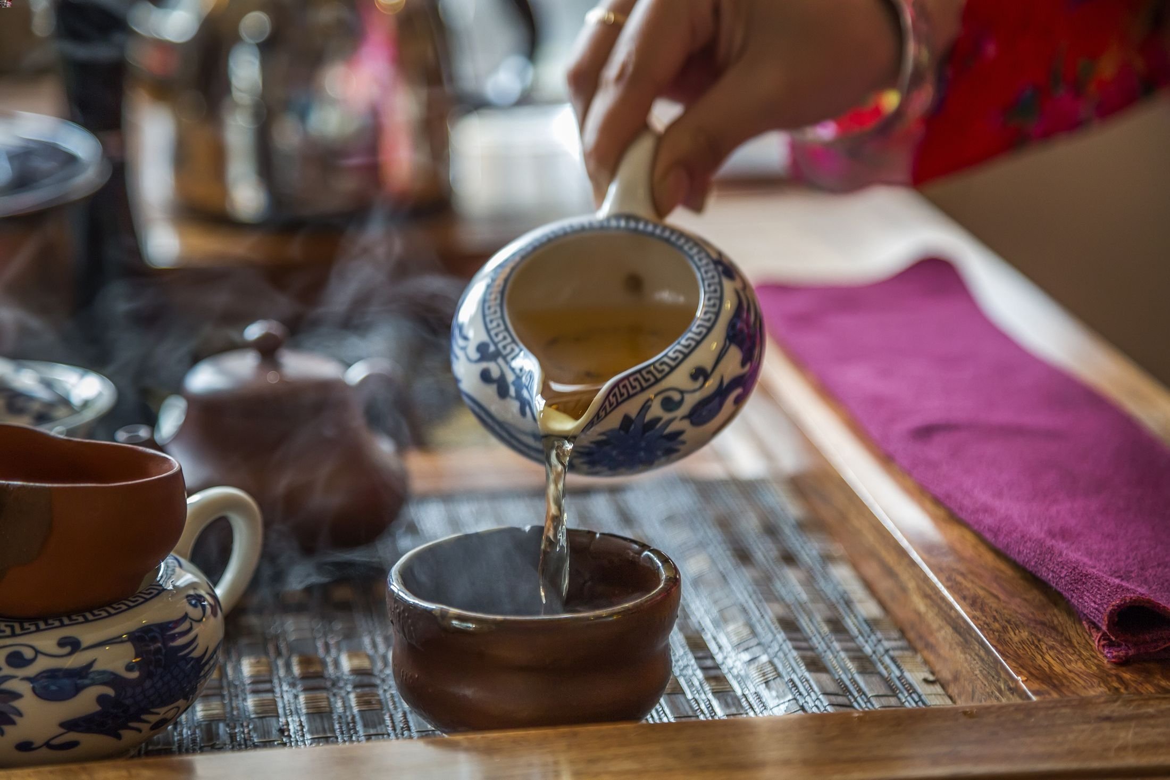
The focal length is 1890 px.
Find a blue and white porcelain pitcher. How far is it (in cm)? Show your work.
Position in the image: (615, 279)
Edges: (453, 335), (762, 326)
Size in the image = sqrt((762 - 453)^2 + (335 - 326)^2) = 309 px
Actual size: about 8.9 cm
Distance from the camera = focal length * actual size / size in the image = 1890 * 8.9 / 309 = 54.4 cm
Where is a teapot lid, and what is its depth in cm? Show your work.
Position in the image: (260, 365)
Edges: (184, 379), (340, 362)
Size in the image = sqrt((340 - 184)^2 + (379 - 362)^2) = 157 px
Actual size: about 4.9 cm
Distance from the camera = focal length * actual size / size in the image = 1890 * 4.9 / 157 = 59.0 cm
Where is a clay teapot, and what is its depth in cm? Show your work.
Position in the image: (289, 437)
Edges: (186, 376), (401, 505)
Size in the image = sqrt((401 - 186)^2 + (505 - 376)^2) = 251 px
Actual size: about 7.8 cm
Distance from the camera = focal length * actual size / size in the image = 1890 * 7.8 / 251 = 58.7 cm
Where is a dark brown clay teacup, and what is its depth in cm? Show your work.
Position in the image: (521, 647)
Edges: (394, 635), (673, 625)
Size in the image = sqrt((673 - 394)^2 + (635 - 625)^2) = 279 px
Actual size: about 6.8 cm
Distance from the camera = focal length * actual size / size in the image = 1890 * 6.8 / 279 = 46.1 cm
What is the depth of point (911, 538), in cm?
58.3
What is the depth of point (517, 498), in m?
0.645
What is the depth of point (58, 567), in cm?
44.7
